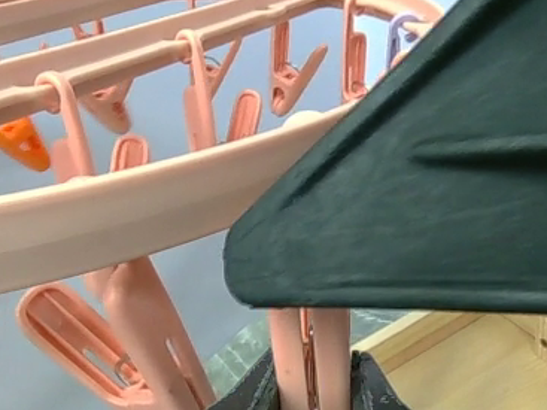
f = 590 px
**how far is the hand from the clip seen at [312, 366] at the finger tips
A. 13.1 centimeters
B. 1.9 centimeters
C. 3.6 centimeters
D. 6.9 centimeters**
C

